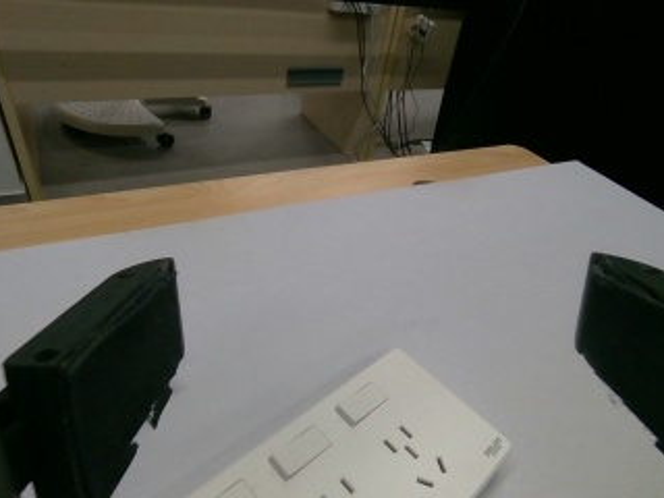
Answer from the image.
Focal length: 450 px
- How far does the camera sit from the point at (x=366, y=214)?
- 1.5 feet
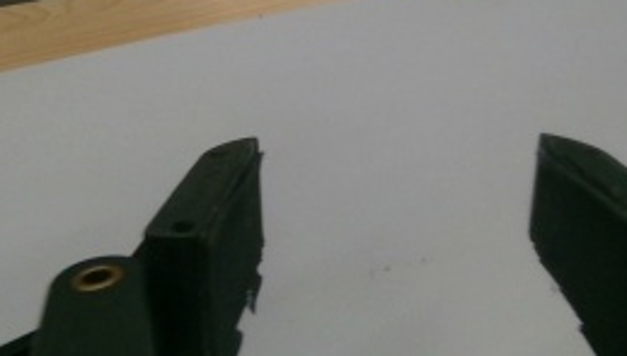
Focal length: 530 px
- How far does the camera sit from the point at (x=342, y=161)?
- 0.8 feet
